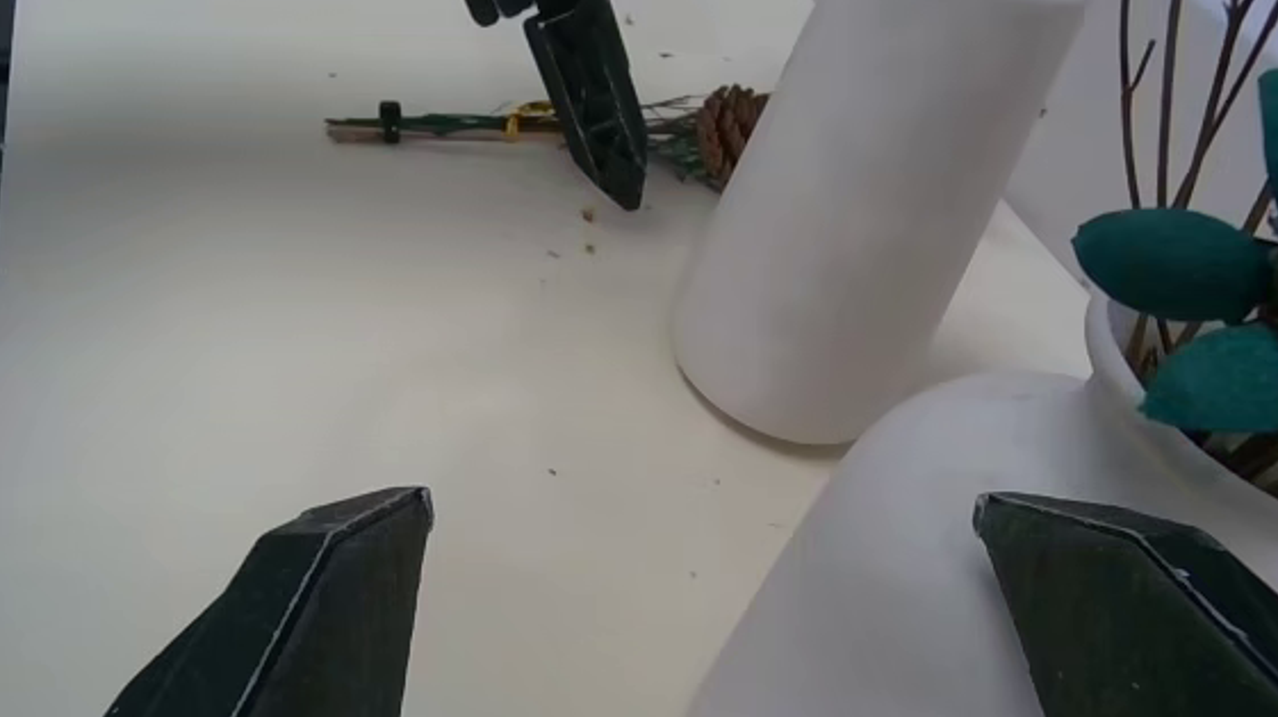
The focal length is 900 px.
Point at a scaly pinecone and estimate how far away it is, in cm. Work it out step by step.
Pixel: (730, 110)
Edges: (704, 168), (742, 88)
Apparent span = √((742 − 704)² + (168 − 88)²) = 89 px
Real span ≈ 3.9 cm
Depth = focal length × real span ÷ apparent span = 900 × 3.9 ÷ 89 = 39.4 cm
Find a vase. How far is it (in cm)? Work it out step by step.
Pixel: (853, 217)
Edges: (766, 116), (985, 224)
Apparent span = √((985 − 766)² + (224 − 116)²) = 244 px
Real span ≈ 6.6 cm
Depth = focal length × real span ÷ apparent span = 900 × 6.6 ÷ 244 = 24.3 cm
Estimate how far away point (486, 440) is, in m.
0.256
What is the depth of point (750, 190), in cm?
25.2
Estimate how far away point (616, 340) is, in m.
0.298
